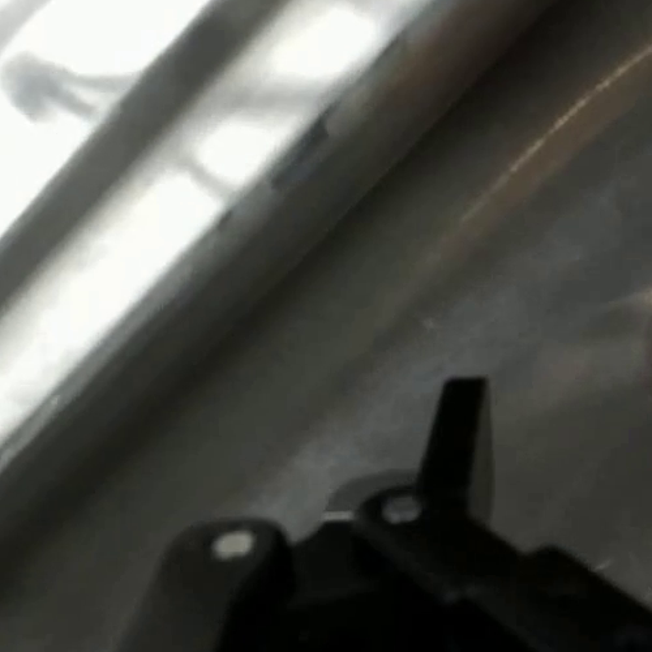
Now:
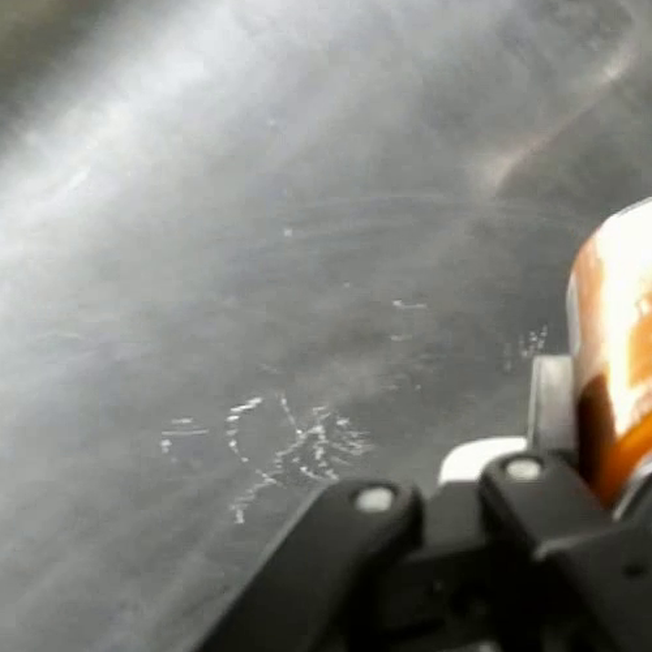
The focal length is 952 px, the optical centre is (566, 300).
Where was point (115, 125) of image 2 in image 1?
[502, 308]
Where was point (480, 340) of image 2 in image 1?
out of view
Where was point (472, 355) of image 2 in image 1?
out of view
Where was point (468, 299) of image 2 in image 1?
out of view
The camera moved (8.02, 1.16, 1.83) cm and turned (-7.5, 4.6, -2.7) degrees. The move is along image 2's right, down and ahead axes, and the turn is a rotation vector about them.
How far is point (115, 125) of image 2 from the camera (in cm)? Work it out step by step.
Match in image 1: (502, 308)
Lens distortion: small
Without the rotation = (502, 308) rotated by (7.5, -4.6, 2.7) degrees = (426, 177)
Disparity in x = 426 - 115 = 311 px
Pixels from centre = 426 - 566 = -140 px
Depth = (focal length * move right - pixels from centre * move ahead) / disparity = (952 * 8.02 - (-140) * 1.83) / 311 = (7635.04 - (-256.2)) / 311 = 7891.24 / 311 = 25.4 cm
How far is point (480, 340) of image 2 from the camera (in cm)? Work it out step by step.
Match in image 1: out of view, so can't triangulate
Depth ~ 28.8 cm
